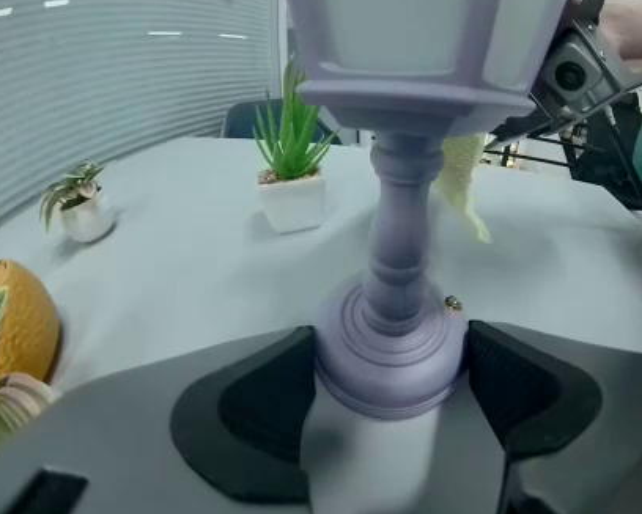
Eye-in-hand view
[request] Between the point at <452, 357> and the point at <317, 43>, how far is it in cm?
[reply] 11.9
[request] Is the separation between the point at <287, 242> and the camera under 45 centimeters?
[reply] Yes.
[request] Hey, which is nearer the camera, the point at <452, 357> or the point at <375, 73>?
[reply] point at <375, 73>
